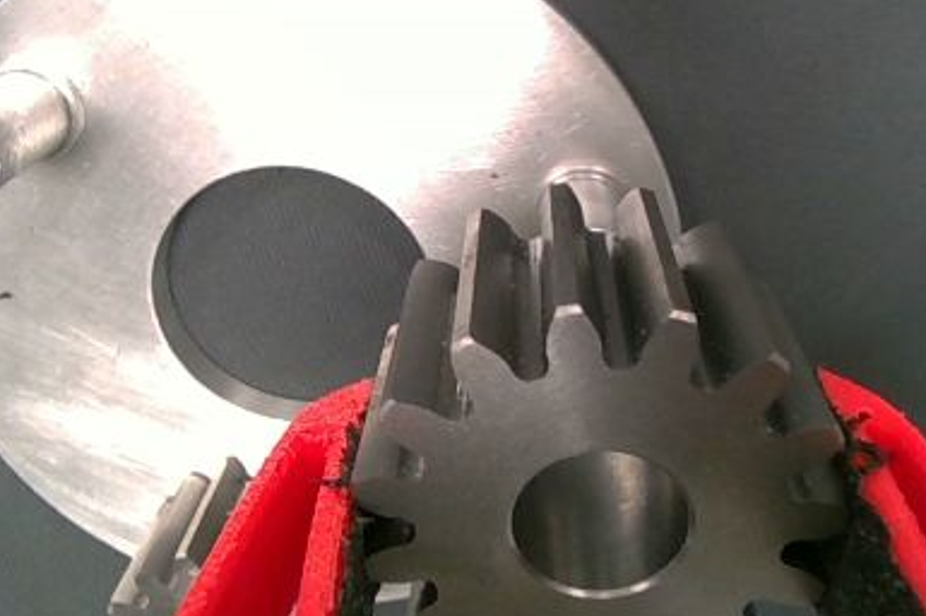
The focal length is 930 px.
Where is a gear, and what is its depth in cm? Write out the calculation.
Pixel: (600, 439)
Endpoints: (362, 447), (841, 432)
Size in pixels = sqrt((841 - 362)^2 + (447 - 432)^2) = 479 px
Real size: about 3.9 cm
Distance = focal length * real size / size in pixels = 930 * 3.9 / 479 = 7.6 cm
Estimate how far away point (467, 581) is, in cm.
7.9
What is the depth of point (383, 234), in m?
0.157
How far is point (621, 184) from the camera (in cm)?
14.7
